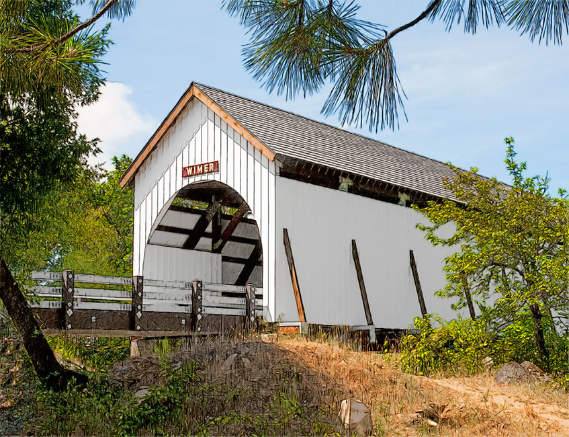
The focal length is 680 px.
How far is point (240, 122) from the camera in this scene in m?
17.3

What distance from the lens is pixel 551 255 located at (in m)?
14.4

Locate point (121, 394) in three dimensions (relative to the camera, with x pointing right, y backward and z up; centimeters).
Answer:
(-277, -1163, -299)

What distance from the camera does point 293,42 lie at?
25.6ft

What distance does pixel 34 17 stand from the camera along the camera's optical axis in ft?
40.7

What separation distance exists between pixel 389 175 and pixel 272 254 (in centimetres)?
580

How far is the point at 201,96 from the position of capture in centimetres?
1850

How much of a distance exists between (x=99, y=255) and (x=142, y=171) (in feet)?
33.5

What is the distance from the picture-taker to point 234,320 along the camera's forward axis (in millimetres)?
16094

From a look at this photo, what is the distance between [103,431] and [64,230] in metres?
8.01

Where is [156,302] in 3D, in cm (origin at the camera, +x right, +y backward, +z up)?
(-293, -1568, -193)

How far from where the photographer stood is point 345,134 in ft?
79.6

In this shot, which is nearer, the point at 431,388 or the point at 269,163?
the point at 431,388

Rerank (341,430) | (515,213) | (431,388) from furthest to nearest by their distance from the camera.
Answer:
(515,213) > (431,388) > (341,430)

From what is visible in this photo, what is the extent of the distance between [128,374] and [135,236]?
819 cm

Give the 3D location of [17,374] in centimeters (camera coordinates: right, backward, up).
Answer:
(-506, -1297, -296)

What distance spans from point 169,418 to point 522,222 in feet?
27.7

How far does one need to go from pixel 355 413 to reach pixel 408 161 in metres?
16.2

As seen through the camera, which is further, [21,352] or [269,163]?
[269,163]

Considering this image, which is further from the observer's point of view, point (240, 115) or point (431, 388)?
point (240, 115)

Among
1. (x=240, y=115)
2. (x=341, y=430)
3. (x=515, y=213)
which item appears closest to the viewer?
(x=341, y=430)

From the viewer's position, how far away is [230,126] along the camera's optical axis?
1786 cm

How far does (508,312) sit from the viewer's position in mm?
14328
